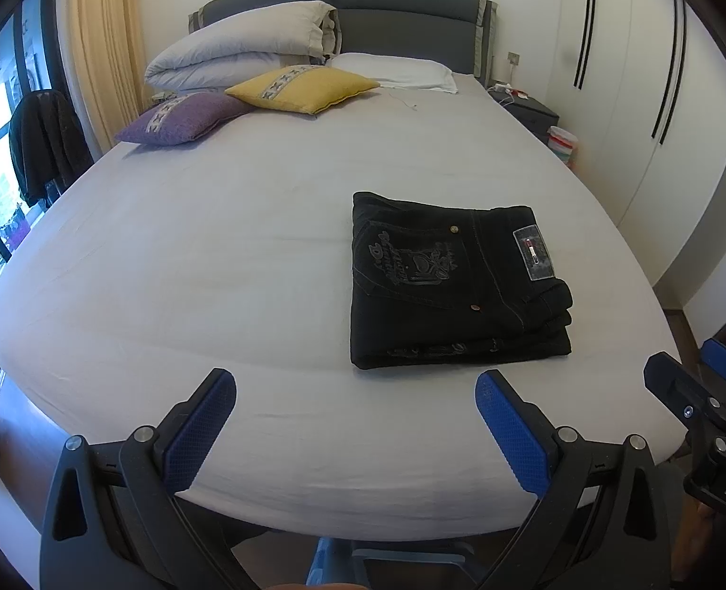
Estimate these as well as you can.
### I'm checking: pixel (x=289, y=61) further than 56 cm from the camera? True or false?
True

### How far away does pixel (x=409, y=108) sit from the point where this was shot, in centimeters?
About 85.4 cm from the camera.

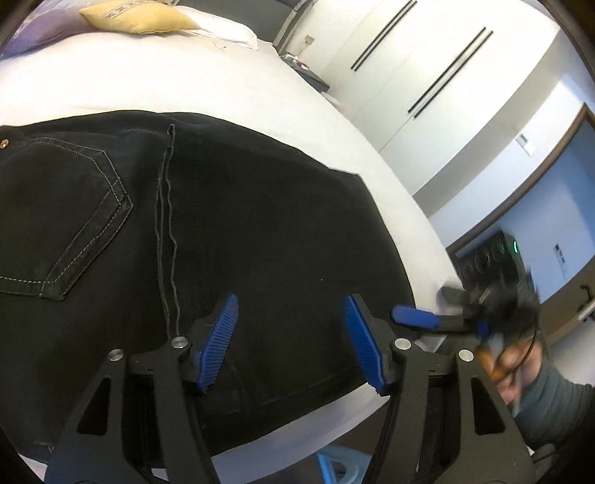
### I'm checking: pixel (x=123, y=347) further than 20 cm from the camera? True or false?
False

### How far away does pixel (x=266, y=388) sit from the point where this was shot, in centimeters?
About 11.8 cm from the camera.

